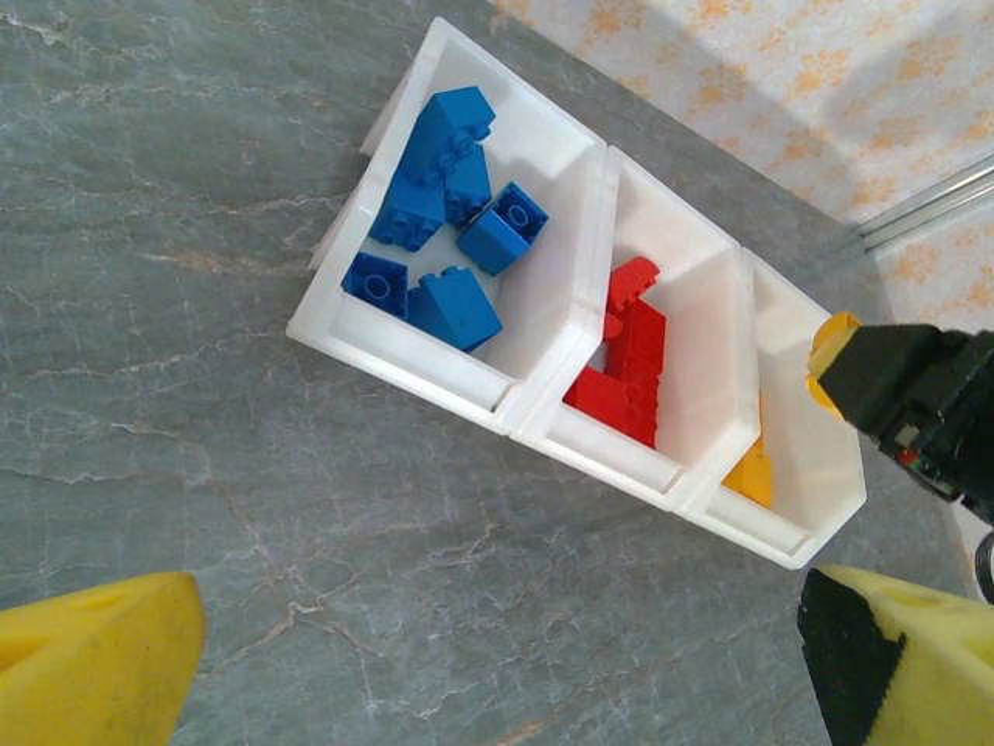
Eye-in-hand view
Q: To have my jaws aim straight at the blue bin at pixel (x=544, y=148), which way in my camera view: up or down?
A: up
Q: The tray at pixel (x=406, y=375) within 0.4 m of the fingers' ends? Return a boolean.
A: true
Q: how far is the red bin at pixel (x=699, y=319) away from the gripper tips
A: 0.344 m
Q: gripper pushed 0.56 m where it points... still short of the blue bin at pixel (x=544, y=148)? Return a boolean.
A: false
Q: Please report the left/right offset of the blue bin at pixel (x=544, y=148) from the gripper.
A: right: 0.027 m
